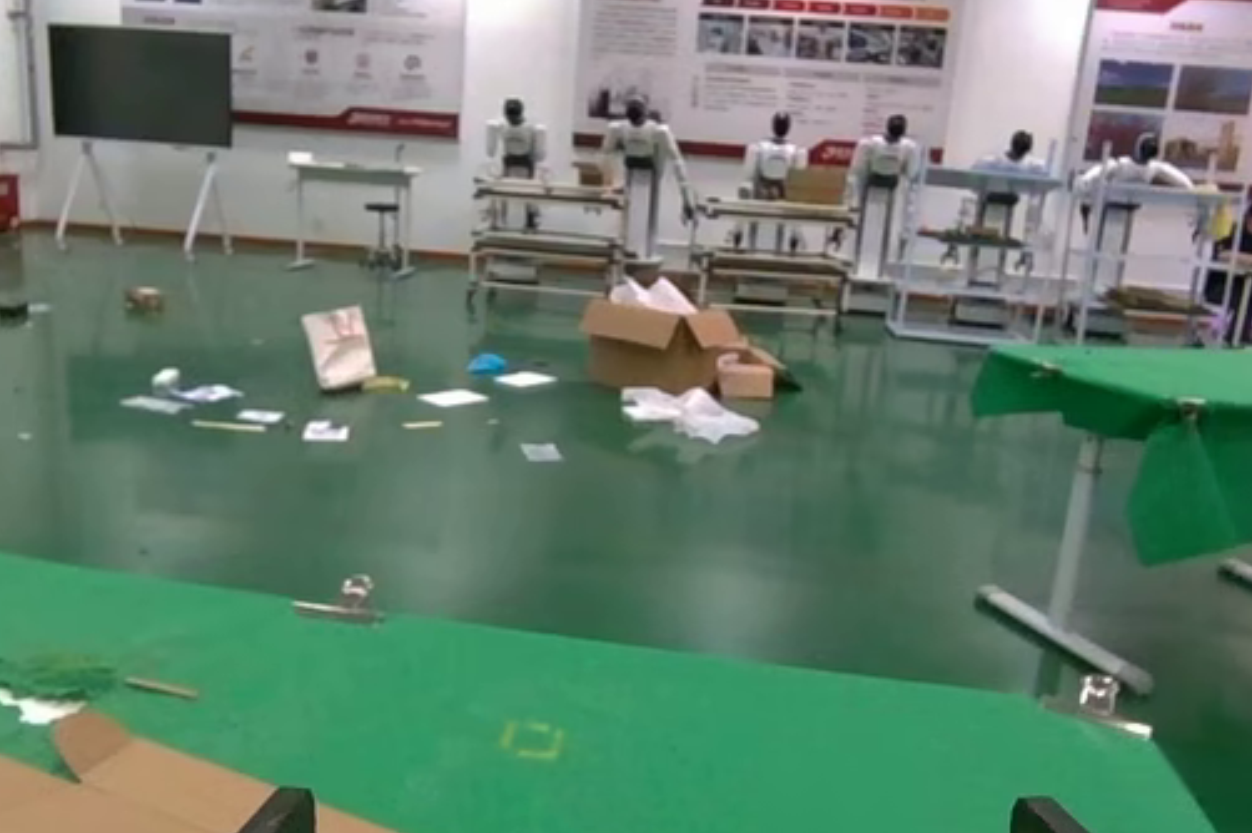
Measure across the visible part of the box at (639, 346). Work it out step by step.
Actual size ~ 60.6 cm
Edge pixels: (590, 342), (719, 353)
Size in the image = sqrt((719 - 590)**2 + (353 - 342)**2) = 129 px
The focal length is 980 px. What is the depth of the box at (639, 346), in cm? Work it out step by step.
Depth = focal length * actual size / size in the image = 980 * 60.6 / 129 = 460.4 cm
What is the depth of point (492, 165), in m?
7.206
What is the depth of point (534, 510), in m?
3.199
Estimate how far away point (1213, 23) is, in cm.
633.4
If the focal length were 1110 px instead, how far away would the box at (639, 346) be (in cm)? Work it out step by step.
Depth = focal length * actual size / size in the image = 1110 * 60.6 / 129 = 521.4 cm
